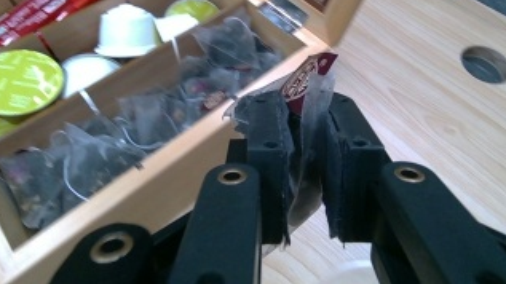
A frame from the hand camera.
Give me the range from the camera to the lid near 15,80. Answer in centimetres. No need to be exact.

Roughly 23 centimetres.

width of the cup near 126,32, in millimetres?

Roughly 41 millimetres.

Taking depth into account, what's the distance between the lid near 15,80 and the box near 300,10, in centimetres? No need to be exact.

Roughly 20 centimetres.

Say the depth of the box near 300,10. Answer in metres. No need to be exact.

Roughly 0.26 metres.

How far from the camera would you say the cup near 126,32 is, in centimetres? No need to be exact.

Roughly 26 centimetres.

